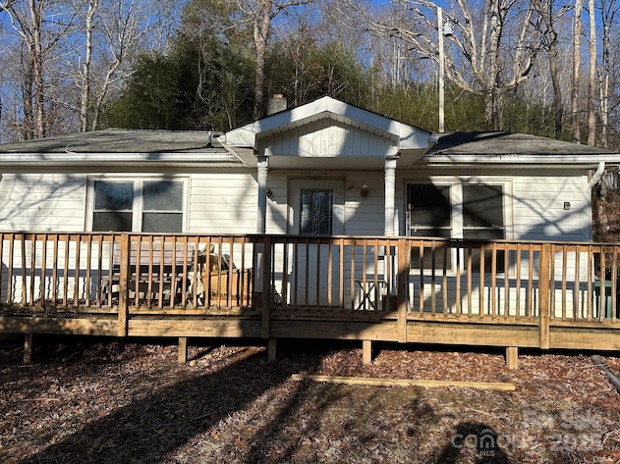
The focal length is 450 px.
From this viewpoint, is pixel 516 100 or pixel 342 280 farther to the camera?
pixel 516 100

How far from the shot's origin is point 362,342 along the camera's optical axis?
19.8 feet

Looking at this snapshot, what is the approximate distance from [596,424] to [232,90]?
16566 millimetres

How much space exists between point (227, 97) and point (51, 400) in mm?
15129

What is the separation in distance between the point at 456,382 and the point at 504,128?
1601cm

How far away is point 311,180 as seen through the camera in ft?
24.4

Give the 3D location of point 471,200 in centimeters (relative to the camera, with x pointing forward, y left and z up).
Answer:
(719, -256, 50)

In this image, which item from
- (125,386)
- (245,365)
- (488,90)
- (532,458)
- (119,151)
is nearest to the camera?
(532,458)

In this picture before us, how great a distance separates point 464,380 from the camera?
16.1 ft

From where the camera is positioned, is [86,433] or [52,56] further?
[52,56]

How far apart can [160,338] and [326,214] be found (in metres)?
3.18

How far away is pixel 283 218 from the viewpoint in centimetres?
743

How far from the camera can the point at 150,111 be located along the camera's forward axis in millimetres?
17121

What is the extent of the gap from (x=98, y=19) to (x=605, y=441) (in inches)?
955

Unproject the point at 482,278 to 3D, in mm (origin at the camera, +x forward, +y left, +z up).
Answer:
(5200, -1986, -530)

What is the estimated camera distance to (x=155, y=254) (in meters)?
6.82

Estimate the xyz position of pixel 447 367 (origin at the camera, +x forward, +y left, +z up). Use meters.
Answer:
(5.32, -1.62, -1.59)

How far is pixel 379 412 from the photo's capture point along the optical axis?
4072 mm

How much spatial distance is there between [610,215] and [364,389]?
635 inches

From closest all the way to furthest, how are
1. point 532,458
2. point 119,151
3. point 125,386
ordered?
1. point 532,458
2. point 125,386
3. point 119,151

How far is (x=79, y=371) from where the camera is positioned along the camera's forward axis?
5.10 metres

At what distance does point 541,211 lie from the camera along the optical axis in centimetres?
699

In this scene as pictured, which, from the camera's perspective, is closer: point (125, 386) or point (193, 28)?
point (125, 386)
